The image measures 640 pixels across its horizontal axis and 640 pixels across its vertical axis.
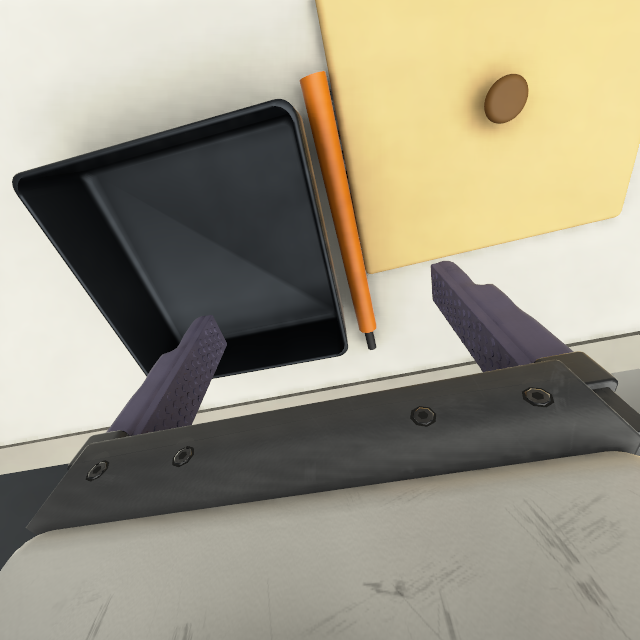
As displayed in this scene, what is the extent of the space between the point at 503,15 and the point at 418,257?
0.120m

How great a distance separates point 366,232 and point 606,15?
0.146m

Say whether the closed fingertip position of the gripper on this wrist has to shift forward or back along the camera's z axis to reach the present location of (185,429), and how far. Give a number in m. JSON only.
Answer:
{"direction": "back", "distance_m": 0.083}

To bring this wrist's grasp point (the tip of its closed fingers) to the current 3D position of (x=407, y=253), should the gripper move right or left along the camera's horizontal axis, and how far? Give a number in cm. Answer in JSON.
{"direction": "right", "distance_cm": 5.9}

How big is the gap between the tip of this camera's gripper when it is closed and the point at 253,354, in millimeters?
85

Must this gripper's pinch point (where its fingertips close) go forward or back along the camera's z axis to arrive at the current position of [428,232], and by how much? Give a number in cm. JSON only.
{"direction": "forward", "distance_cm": 4.2}

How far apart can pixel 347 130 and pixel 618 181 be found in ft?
0.543

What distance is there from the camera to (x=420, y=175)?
17.6cm

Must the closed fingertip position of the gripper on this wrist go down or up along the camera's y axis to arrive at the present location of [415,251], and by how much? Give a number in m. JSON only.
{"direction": "up", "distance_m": 0.040}

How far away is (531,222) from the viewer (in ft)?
0.627

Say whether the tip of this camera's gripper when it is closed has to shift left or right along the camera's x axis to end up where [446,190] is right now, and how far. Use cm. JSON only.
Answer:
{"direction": "right", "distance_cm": 7.6}

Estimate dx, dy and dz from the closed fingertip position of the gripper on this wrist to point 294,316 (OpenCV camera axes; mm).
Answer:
(-20, 4, 80)

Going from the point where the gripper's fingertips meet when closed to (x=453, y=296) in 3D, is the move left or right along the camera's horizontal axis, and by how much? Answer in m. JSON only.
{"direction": "right", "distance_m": 0.052}

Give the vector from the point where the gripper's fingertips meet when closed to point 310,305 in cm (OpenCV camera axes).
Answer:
(-0.8, -0.4, 7.5)

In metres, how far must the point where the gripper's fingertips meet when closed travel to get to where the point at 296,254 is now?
0.068

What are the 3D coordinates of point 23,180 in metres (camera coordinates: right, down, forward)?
(-0.141, -0.066, 0.141)

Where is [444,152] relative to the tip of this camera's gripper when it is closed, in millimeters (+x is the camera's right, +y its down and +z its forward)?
(71, -89, 18)

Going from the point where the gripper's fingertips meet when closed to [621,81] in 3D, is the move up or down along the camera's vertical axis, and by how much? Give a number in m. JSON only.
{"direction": "up", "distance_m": 0.116}

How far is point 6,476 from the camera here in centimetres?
115.3

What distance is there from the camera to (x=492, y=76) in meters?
0.152
